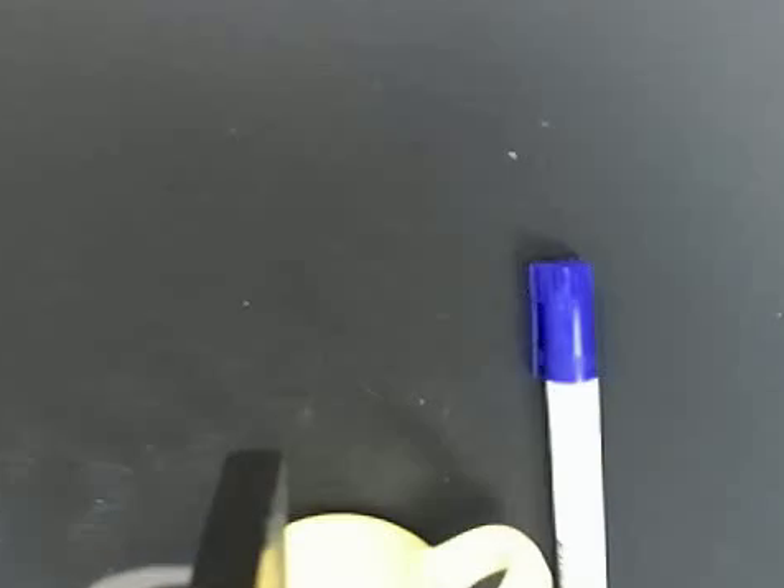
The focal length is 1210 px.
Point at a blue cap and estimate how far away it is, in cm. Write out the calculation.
Pixel: (562, 280)
Edges: (560, 261), (565, 381)
Apparent span = √((565 − 560)² + (381 − 261)²) = 120 px
Physical span ≈ 3.8 cm
Depth = focal length × physical span / apparent span = 1210 × 3.8 / 120 = 38.3 cm
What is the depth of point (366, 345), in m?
0.39
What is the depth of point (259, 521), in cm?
13.7
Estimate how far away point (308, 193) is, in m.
0.37
